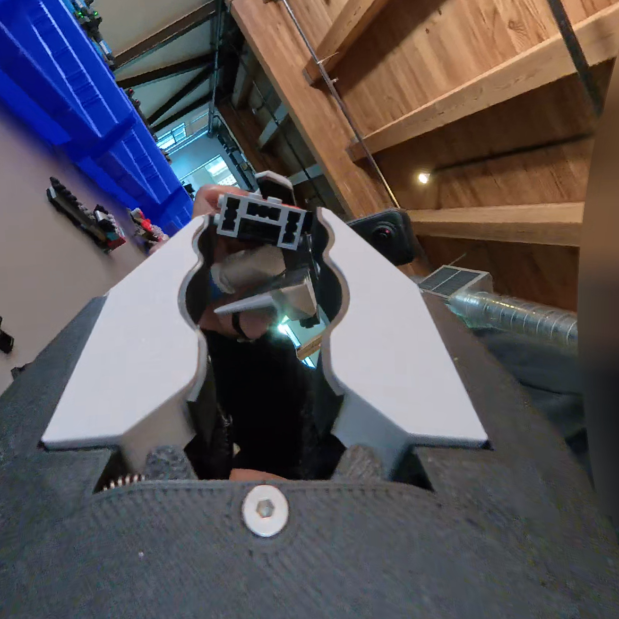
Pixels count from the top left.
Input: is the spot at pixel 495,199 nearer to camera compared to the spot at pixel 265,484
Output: No.
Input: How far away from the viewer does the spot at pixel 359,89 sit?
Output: 448.9 cm.
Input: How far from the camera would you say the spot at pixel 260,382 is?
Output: 38.9 cm.
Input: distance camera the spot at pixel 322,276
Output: 10.7 cm.
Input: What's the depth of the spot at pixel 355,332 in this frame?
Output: 8.5 cm.
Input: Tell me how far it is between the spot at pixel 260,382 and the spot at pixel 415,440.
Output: 33.1 cm.
